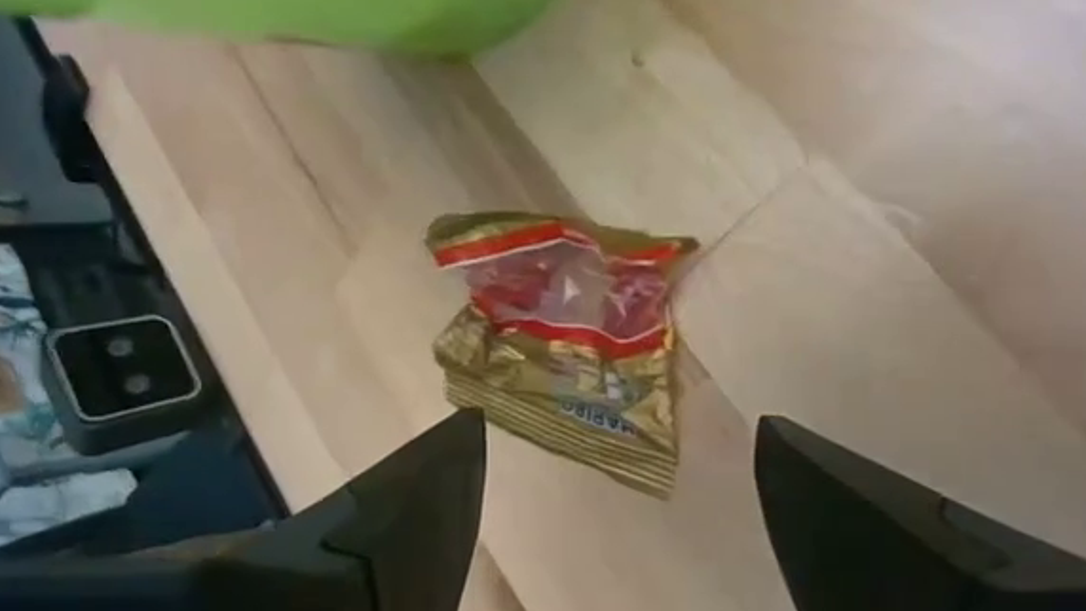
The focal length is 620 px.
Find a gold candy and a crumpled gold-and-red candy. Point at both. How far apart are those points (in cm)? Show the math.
Gold candy: at (562, 388), depth ≈ 15.6 cm
Crumpled gold-and-red candy: at (566, 336), depth ≈ 15.0 cm
Gap across the image ≈ 1.3 cm
Depth gap = 15.6 - 15.0 = 0.6 cm
Total distance = √(gap across the image² + depth gap²) = √(1.3² + 0.6²) = 1.4 cm
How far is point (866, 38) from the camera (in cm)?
10.9
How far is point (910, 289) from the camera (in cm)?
11.1
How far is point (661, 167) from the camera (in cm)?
13.4
